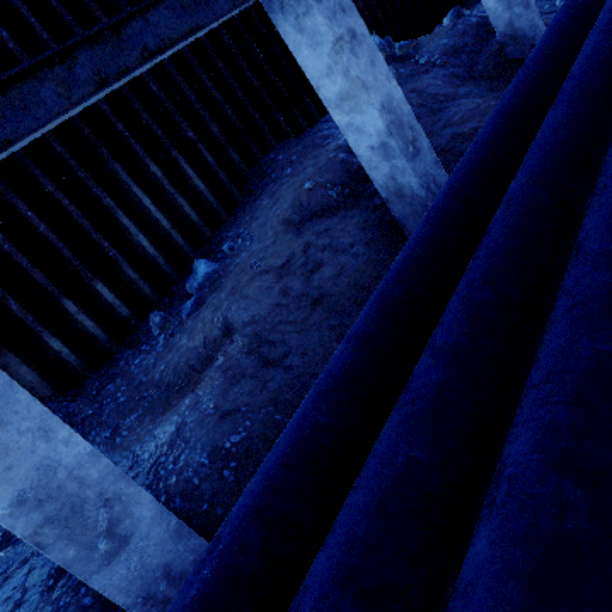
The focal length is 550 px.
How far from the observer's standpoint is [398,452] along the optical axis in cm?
283

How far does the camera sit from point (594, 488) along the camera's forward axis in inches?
82.6

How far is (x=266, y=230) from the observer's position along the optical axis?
842 centimetres

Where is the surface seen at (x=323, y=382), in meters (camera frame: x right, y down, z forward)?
(0.13, 0.52, 3.78)

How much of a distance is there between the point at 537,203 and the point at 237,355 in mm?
3834

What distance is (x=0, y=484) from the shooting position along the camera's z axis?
337 centimetres

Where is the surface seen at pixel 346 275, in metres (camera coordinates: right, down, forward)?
(0.55, -0.40, 6.97)

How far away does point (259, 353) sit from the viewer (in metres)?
6.46

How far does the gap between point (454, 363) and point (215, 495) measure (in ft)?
10.2

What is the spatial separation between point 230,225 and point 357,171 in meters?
2.42

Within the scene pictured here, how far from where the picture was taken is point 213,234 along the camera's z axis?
978 cm

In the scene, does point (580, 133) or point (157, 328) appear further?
point (157, 328)

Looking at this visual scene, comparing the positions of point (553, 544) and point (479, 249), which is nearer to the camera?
point (553, 544)

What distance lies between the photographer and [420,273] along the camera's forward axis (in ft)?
14.0

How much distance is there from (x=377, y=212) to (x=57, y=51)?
461cm

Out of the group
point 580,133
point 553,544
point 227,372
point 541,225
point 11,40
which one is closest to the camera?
point 553,544

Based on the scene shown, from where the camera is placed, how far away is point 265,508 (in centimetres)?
318

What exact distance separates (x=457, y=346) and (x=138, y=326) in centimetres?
647

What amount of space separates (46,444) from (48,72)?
8.40 feet

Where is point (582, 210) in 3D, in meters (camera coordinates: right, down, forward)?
(2.19, -0.76, 4.08)

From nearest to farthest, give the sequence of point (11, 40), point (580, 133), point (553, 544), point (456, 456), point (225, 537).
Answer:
point (553, 544) < point (456, 456) < point (225, 537) < point (580, 133) < point (11, 40)

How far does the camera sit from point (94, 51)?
4264 mm

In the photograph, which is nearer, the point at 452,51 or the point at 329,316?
the point at 329,316
